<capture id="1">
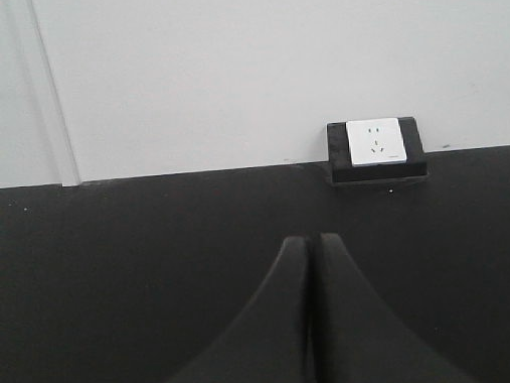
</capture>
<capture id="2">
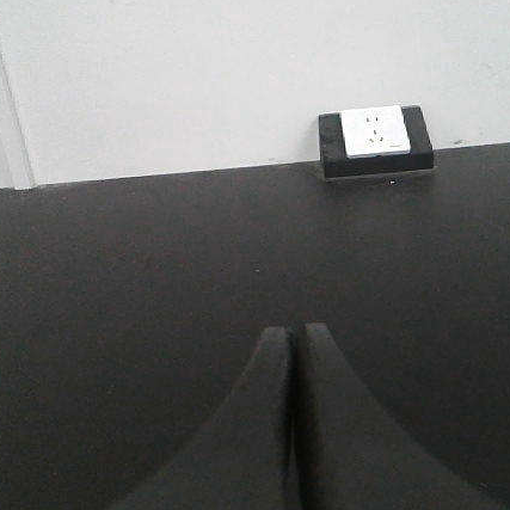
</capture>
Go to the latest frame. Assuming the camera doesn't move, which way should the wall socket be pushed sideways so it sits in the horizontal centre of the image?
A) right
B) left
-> B
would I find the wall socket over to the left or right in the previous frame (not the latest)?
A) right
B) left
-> A
